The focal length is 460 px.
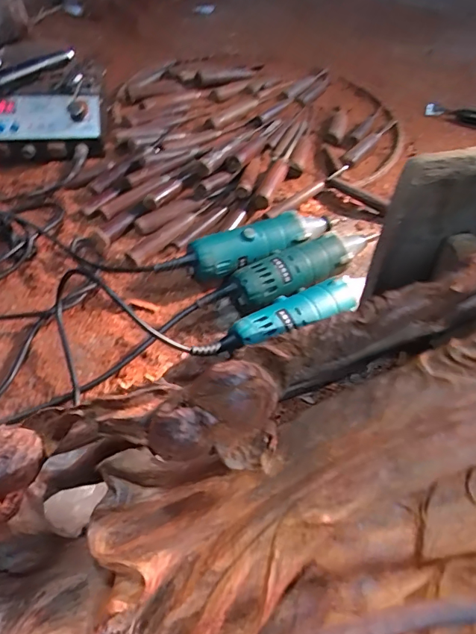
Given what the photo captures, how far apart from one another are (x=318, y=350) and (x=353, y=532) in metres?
0.069

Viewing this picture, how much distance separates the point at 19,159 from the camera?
67.3 cm

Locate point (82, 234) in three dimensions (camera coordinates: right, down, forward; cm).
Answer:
(-20.5, -10.8, 60.1)

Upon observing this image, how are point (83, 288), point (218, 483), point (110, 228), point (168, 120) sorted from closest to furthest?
point (218, 483) → point (83, 288) → point (110, 228) → point (168, 120)

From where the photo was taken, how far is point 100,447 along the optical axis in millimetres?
260

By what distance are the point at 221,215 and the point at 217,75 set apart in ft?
1.294

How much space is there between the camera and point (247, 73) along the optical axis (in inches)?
35.31

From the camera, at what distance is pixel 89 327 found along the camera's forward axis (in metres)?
0.508

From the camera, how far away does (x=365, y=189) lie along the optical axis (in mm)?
713

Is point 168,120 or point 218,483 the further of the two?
point 168,120

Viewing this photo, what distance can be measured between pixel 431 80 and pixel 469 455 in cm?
110.3

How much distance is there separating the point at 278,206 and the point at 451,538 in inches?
21.97

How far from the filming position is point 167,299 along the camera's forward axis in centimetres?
53.8

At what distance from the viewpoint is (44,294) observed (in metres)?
0.533

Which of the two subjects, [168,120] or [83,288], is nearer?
[83,288]

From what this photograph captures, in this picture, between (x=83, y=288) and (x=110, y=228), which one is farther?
(x=110, y=228)

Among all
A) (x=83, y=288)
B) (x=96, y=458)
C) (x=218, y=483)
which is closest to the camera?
(x=218, y=483)

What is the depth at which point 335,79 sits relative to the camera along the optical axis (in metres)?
1.035

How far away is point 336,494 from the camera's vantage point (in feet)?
0.495

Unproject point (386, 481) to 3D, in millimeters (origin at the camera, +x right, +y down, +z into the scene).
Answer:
(48, 53, 148)

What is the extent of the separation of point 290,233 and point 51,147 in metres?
0.386

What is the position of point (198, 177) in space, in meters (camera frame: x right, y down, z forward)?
(-0.055, -0.197, 0.645)

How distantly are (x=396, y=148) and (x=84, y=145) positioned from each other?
0.523m
